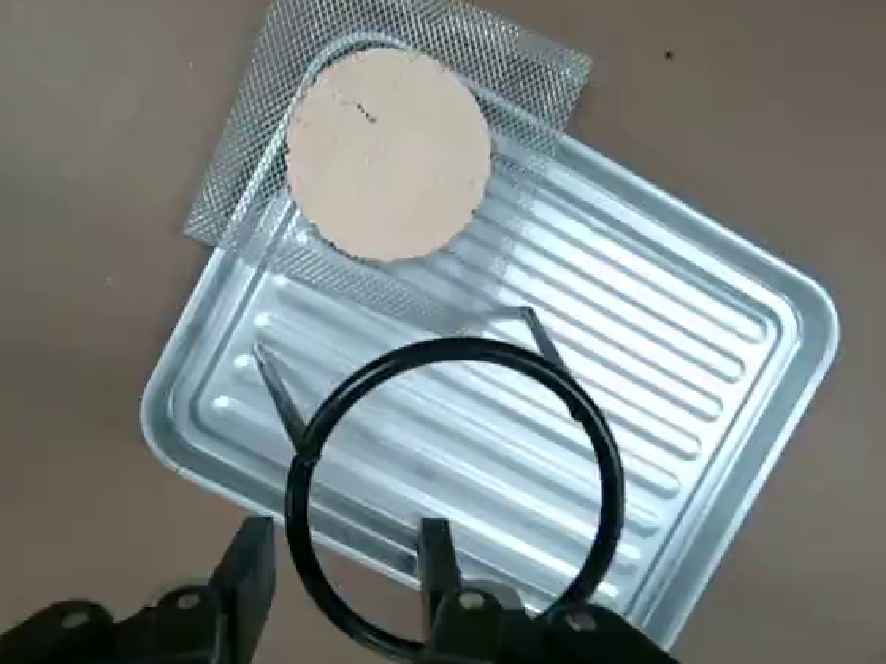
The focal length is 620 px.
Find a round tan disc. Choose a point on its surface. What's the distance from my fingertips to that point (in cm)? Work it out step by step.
Where the fingertips would meet: pixel (349, 549), depth ≈ 15.6 cm
Round tan disc: pixel (387, 133), depth ≈ 24.7 cm
Ahead = object depth - fingertip depth = 24.7 - 15.6 = 9.1 cm
Right of the fingertips ≈ 1.1 cm
Down from the fingertips ≈ -13.8 cm
Total distance = sqrt(ahead^2 + right^2 + down^2) = sqrt(9.1^2 + 1.1^2 + (-13.8)^2) = 16.6 cm
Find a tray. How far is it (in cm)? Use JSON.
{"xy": [698, 339], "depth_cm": 27.5}
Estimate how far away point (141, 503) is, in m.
0.267
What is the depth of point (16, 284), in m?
0.255
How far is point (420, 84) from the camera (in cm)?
24.6
